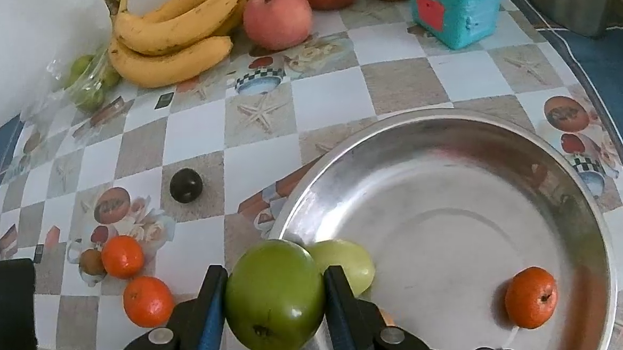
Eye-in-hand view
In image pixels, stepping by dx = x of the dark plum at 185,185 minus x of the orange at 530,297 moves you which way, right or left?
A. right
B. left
B
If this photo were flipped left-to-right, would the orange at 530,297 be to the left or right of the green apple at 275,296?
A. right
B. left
B
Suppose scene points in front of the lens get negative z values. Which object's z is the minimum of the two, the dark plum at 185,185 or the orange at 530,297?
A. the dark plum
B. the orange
A
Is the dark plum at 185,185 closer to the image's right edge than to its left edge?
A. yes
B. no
B
